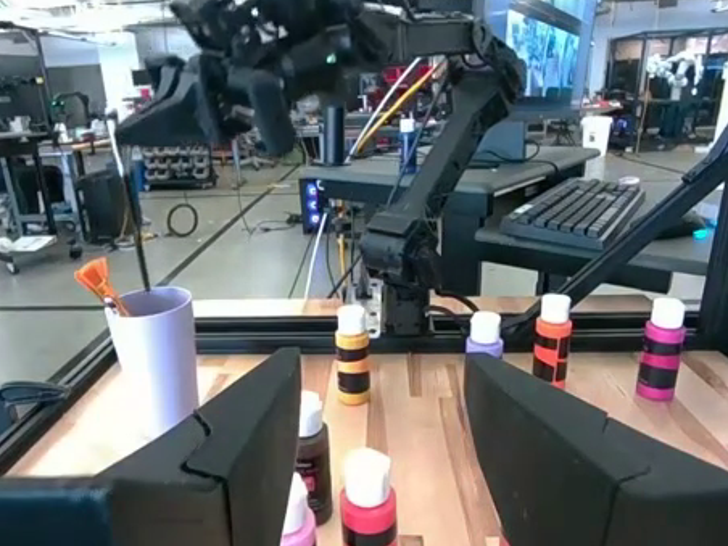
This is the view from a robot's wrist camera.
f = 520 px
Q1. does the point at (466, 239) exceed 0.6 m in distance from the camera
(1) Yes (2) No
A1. 1

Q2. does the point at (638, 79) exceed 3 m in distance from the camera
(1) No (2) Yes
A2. 2

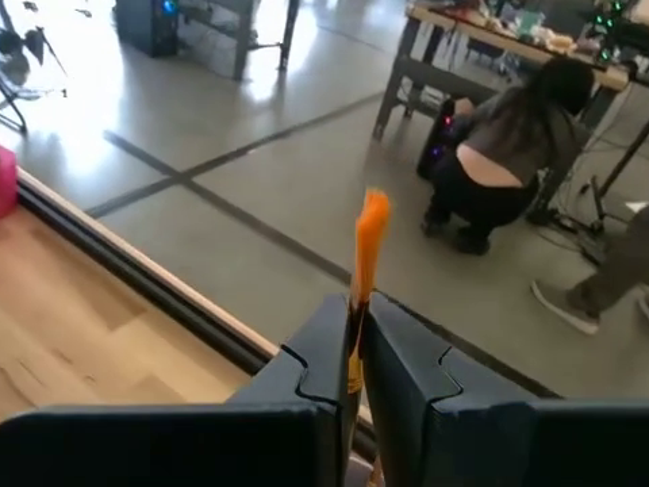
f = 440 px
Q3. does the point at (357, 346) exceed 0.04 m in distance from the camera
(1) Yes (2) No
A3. 1

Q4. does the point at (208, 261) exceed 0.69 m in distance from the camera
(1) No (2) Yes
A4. 2

